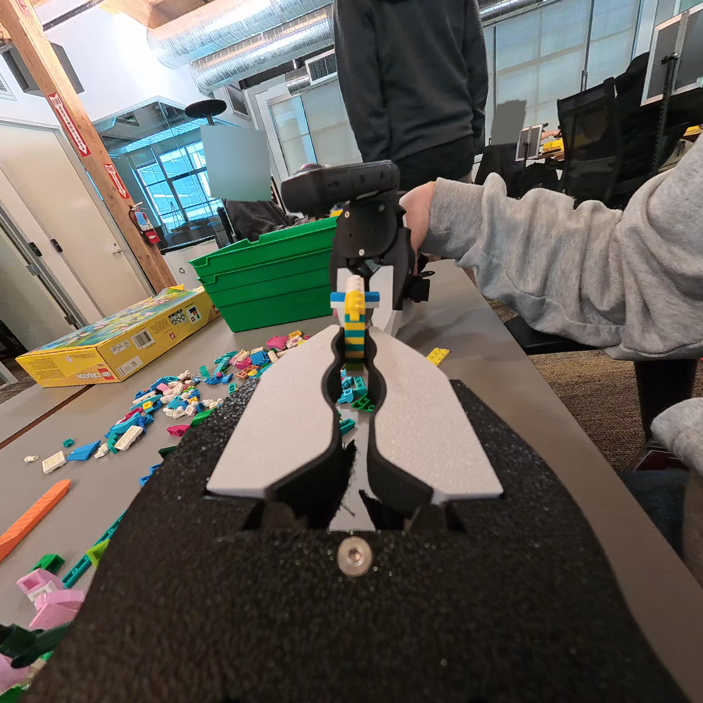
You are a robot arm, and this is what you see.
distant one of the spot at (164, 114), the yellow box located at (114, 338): the spot at (164, 114)
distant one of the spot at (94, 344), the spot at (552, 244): the spot at (94, 344)
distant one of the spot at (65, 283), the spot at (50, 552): the spot at (65, 283)
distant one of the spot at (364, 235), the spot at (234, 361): the spot at (234, 361)
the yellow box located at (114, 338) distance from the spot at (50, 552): 0.310 metres
